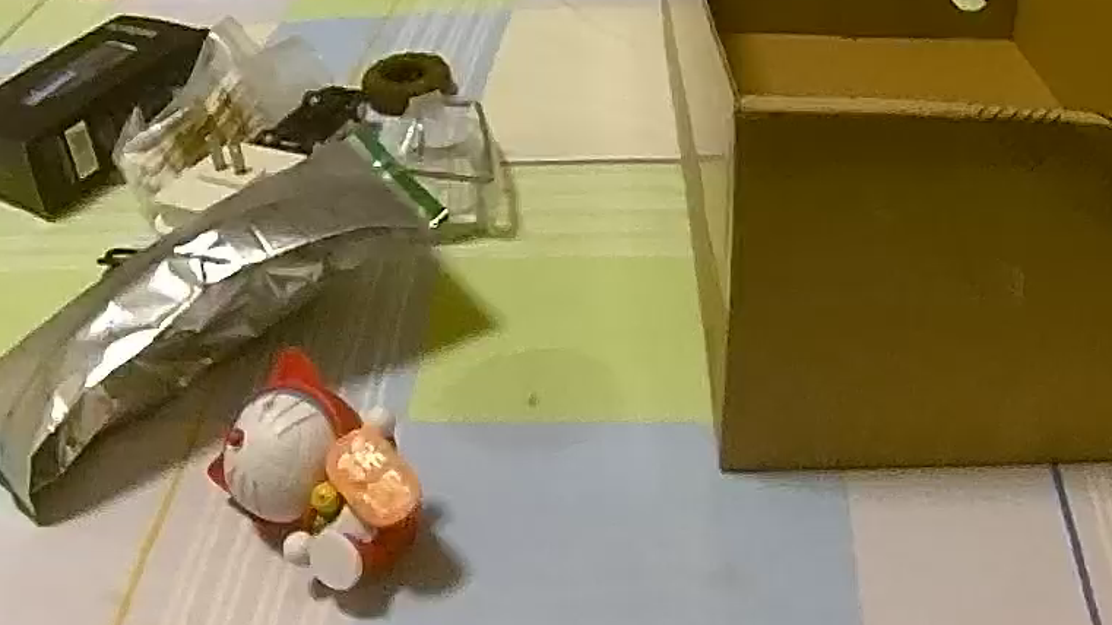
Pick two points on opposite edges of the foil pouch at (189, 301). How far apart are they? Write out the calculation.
Actual size ≈ 4.9 cm
Opposite edges: (150, 246), (228, 356)
Apparent size = √((228 − 150)² + (356 − 246)²) = 135 px
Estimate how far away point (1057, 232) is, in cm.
26.7
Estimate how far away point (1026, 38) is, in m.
0.528
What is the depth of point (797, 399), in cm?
32.0
